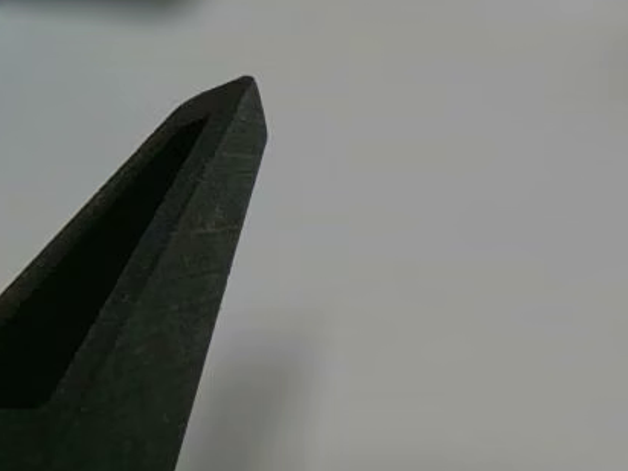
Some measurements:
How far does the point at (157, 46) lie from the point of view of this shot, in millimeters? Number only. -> 291
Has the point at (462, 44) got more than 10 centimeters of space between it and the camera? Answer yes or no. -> yes
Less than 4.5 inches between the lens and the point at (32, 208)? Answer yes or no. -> no
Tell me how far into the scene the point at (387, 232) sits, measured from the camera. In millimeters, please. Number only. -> 225
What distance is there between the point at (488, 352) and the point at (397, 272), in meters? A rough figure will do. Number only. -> 0.03
